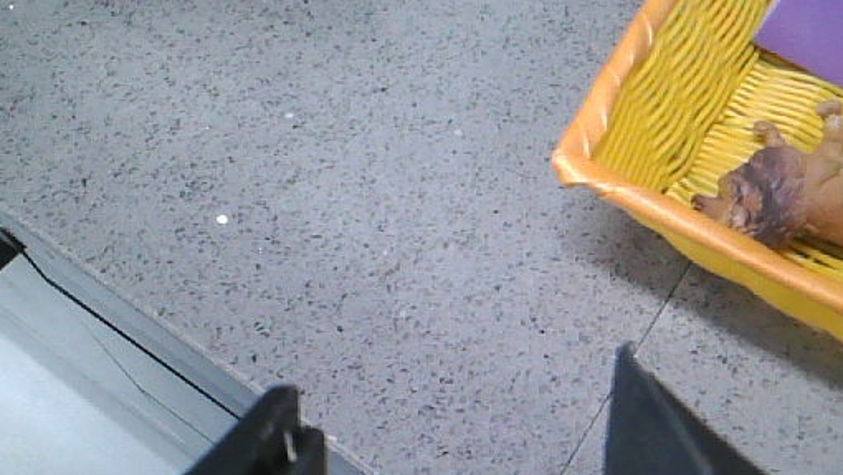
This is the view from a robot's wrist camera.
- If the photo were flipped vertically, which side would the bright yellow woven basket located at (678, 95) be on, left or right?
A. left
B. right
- B
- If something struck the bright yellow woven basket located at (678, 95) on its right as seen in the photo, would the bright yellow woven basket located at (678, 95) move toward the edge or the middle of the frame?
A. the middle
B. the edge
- A
